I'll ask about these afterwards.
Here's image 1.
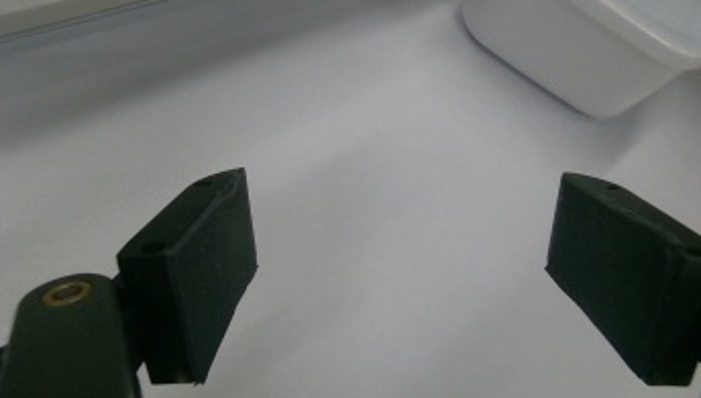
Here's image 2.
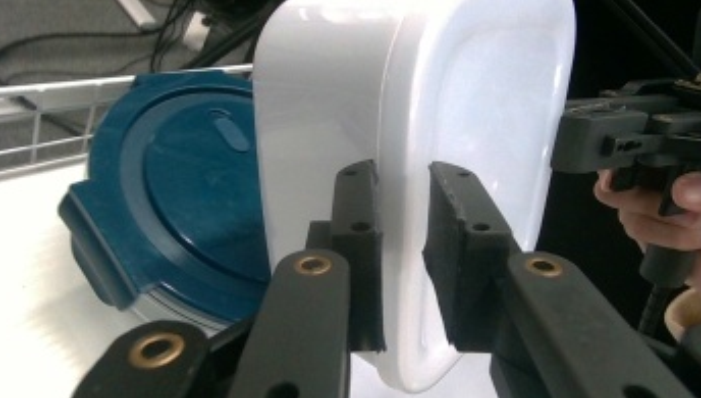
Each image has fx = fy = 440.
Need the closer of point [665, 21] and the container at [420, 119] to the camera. the container at [420, 119]
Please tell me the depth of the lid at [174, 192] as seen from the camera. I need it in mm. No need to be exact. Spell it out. one hundred eighty-five millimetres
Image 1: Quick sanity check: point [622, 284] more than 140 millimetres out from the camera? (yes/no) no
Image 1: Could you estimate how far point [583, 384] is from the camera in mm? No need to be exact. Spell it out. one hundred eighty-six millimetres
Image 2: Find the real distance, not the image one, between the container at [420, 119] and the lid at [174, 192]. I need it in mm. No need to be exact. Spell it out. one hundred sixteen millimetres
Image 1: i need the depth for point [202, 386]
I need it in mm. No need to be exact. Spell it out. one hundred fifty millimetres
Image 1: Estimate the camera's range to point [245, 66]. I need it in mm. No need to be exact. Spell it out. two hundred nine millimetres
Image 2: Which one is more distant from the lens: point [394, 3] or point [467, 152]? point [467, 152]
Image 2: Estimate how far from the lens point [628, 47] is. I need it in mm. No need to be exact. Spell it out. nine hundred sixty-seven millimetres
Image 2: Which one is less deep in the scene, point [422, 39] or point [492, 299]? point [492, 299]
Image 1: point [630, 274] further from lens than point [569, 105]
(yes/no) no
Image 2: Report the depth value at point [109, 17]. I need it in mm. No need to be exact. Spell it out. one thousand seven hundred forty millimetres
